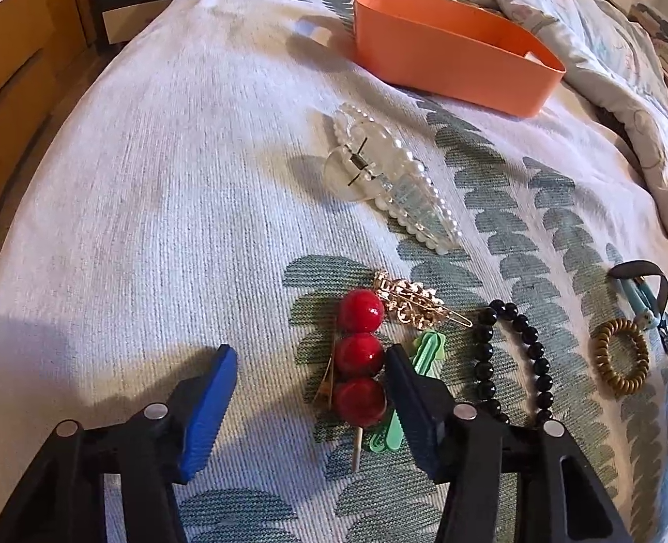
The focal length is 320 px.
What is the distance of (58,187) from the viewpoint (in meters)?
0.140

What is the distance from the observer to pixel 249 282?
131mm

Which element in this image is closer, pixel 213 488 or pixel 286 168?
pixel 213 488

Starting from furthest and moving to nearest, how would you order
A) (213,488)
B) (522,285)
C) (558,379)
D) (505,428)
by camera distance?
(522,285)
(558,379)
(213,488)
(505,428)

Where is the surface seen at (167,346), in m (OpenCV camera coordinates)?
(-0.064, 0.030, 0.110)

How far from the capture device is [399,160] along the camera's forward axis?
15.6cm

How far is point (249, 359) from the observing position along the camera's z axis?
11.8 cm

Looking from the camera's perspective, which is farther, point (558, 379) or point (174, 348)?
point (558, 379)

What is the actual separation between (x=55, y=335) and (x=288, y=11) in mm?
373

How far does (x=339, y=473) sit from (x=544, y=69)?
30.8 centimetres

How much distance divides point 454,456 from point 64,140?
292 millimetres

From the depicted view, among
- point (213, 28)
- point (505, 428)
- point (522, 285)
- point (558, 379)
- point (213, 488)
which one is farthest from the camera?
point (213, 28)

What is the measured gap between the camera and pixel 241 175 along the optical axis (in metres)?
0.152

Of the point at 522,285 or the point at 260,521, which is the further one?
the point at 522,285

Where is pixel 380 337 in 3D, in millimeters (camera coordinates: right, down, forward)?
(21, 29, 138)

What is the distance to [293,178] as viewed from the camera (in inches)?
6.29

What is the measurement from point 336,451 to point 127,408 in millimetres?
83

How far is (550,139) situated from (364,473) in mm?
323

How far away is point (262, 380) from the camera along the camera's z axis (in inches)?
4.57

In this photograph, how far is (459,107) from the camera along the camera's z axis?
0.771 feet

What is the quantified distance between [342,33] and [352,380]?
1.048ft

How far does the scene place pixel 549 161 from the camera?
21.5 cm

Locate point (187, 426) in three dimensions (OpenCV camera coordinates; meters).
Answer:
(-0.036, 0.039, 0.067)
